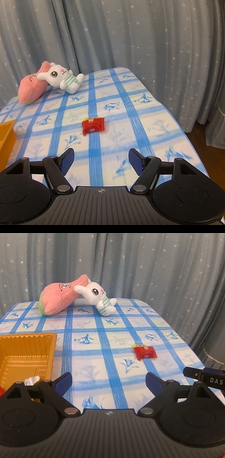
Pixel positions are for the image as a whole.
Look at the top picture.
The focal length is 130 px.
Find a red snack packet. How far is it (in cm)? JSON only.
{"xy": [93, 126], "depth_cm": 33.5}
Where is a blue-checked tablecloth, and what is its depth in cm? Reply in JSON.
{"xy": [119, 111], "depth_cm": 39.2}
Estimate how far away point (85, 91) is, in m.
0.536
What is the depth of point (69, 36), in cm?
59.5
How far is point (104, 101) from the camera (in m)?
0.444
